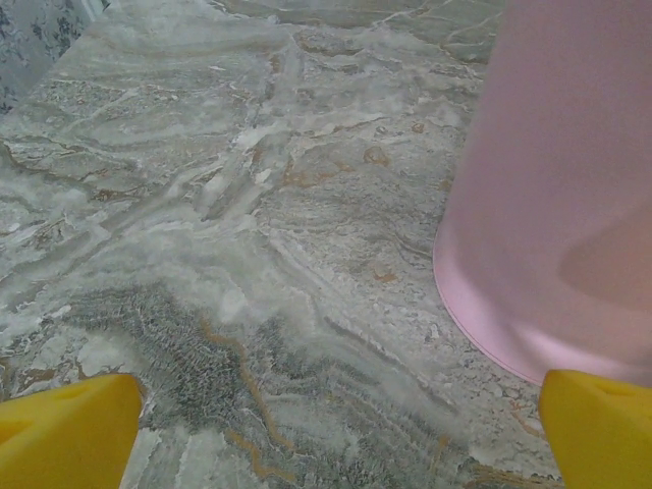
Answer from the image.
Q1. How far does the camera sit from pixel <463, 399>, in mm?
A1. 141 mm

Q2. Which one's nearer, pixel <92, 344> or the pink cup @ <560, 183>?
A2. The pink cup @ <560, 183>

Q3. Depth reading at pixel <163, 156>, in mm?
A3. 222 mm

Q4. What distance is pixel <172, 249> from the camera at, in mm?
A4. 185 mm

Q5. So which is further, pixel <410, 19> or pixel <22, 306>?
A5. Pixel <410, 19>

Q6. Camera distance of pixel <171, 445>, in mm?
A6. 136 mm

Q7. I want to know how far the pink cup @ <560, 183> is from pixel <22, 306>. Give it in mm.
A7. 205 mm

